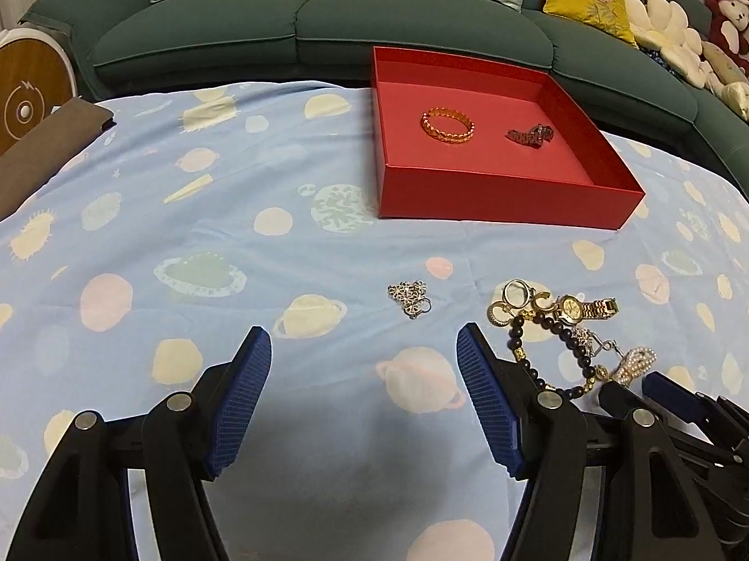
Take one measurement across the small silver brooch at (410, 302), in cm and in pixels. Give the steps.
Physical size ≈ 2.6 cm
Edge pixels: (405, 281), (414, 319)
Size in pixels = √((414 - 405)² + (319 - 281)²) = 39 px
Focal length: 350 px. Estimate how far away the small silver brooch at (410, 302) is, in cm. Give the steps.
Depth = focal length · physical size / size in pixels = 350 · 2.6 / 39 = 23.3 cm
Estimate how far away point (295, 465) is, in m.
0.148
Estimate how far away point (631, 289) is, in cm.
22.5
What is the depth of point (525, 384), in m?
0.081
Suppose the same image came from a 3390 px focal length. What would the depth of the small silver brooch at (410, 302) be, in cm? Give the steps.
Depth = focal length · physical size / size in pixels = 3390 · 2.6 / 39 = 226.0 cm
